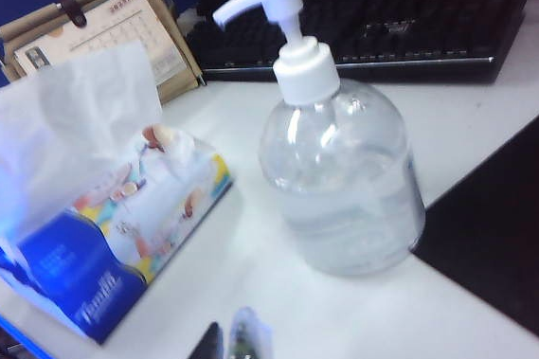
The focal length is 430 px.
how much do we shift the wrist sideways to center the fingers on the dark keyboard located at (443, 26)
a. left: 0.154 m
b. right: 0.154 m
b. right: 0.154 m
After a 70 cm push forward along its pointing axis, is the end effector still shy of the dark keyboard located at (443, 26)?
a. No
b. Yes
a. No
